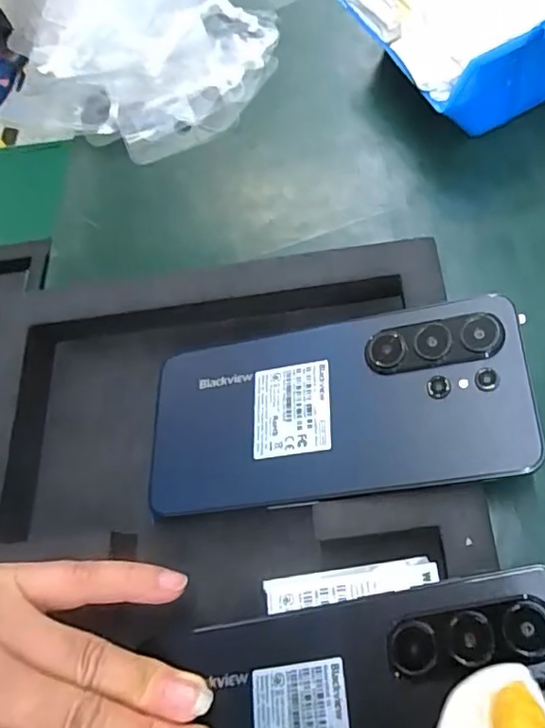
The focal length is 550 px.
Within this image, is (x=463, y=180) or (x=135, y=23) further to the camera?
(x=135, y=23)

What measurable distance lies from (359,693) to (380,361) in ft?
0.404

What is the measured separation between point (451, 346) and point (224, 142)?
0.218m

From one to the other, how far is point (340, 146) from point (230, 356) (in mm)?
161

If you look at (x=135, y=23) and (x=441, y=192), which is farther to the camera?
(x=135, y=23)

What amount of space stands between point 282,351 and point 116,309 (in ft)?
0.285

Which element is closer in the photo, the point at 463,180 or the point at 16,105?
the point at 463,180

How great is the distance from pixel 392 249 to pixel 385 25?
137 millimetres

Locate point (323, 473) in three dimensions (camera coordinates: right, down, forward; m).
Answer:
(0.026, 0.044, 0.229)

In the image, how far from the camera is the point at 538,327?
0.256 metres

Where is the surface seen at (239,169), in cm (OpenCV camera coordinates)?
(-1.3, -12.2, 34.5)

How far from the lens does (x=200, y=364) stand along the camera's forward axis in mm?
274

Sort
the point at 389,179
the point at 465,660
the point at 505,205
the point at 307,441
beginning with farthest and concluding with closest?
1. the point at 389,179
2. the point at 505,205
3. the point at 307,441
4. the point at 465,660

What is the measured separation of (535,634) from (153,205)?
298 mm

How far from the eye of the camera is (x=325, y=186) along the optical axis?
32.6cm

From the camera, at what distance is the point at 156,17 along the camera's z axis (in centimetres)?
38.3

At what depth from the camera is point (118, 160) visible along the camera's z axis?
0.371 m

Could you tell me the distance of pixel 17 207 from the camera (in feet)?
2.563

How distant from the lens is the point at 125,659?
0.224 m

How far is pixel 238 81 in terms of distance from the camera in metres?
0.367

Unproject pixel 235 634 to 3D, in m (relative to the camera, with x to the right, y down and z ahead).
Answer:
(-0.009, 0.102, 0.223)

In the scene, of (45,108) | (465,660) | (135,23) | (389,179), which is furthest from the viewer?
(45,108)

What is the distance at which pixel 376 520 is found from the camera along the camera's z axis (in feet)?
0.714
